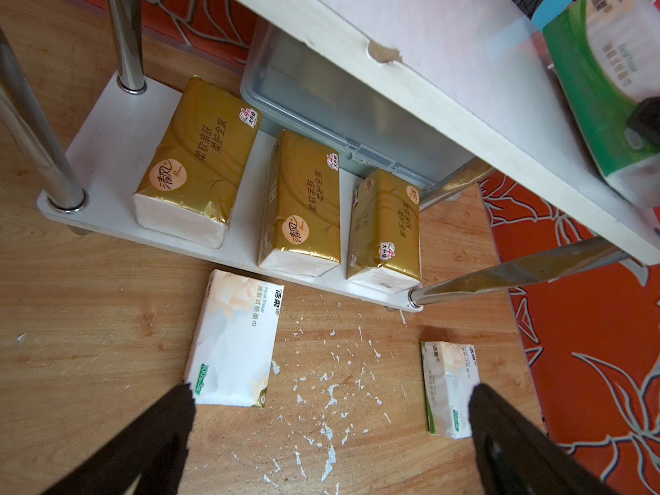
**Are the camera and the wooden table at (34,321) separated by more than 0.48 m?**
No

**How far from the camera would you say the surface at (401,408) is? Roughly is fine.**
0.46 m

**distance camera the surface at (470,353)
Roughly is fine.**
0.51 m

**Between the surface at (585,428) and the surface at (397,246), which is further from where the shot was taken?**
The surface at (585,428)

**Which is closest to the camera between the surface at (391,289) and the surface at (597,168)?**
The surface at (597,168)

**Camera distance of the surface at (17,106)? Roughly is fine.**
0.16 m

